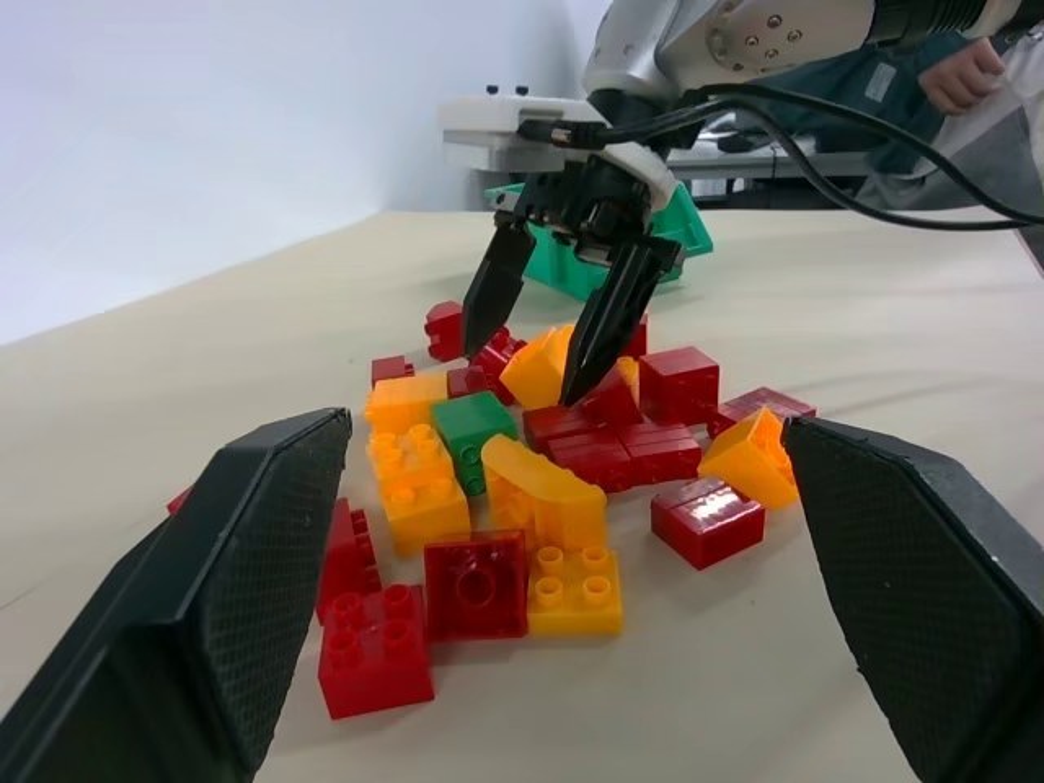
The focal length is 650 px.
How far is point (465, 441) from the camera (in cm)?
28.5
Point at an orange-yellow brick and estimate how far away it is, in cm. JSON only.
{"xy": [539, 498], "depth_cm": 22.9}
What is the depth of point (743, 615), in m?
0.222
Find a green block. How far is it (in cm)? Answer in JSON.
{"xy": [468, 420], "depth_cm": 29.8}
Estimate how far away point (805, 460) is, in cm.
9.8
